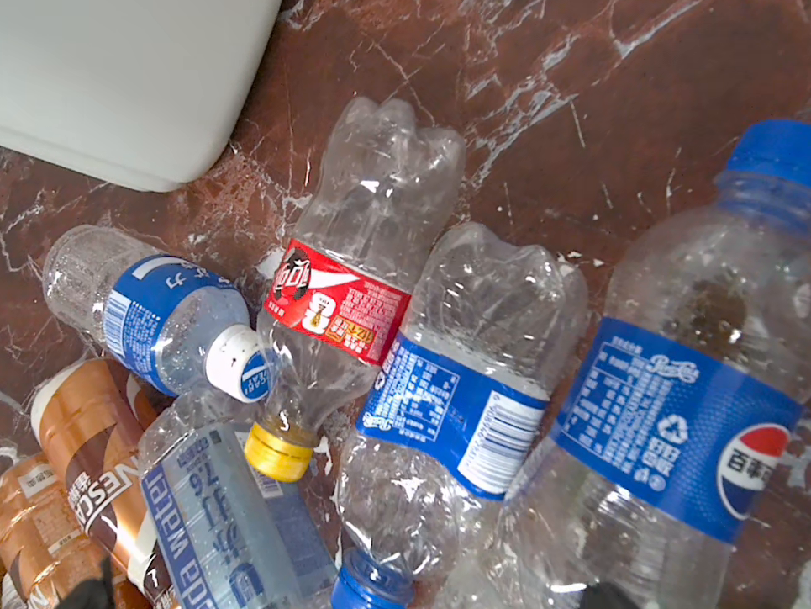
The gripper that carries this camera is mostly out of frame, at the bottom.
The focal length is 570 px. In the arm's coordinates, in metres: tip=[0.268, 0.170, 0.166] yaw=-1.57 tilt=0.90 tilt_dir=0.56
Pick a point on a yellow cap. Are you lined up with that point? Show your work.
Yellow cap: pixel (276, 455)
Spot straight below the gripper: (516, 530)
Offset right in the picture: about -0.105 m
Offset up in the picture: about 0.021 m
Picture right, in the arm's axes = (cos(yaw), sin(yaw)) = (cos(-1.57), sin(-1.57)) = (0.001, -1.000)
Picture up, in the arm's axes = (-sin(yaw), cos(yaw)) = (1.000, 0.001)
Move = offset right * picture right + offset up * picture up = -0.105 * (0.001, -1.000) + 0.021 * (1.000, 0.001) = (0.021, 0.105) m
New position = tip + move = (0.268, 0.170) + (0.021, 0.105) = (0.289, 0.275) m
Distance to move = sqrt(0.021^2 + 0.105^2) = 0.107 m
Lined up (within 0.02 m)? 0.107 >= 0.02, so no
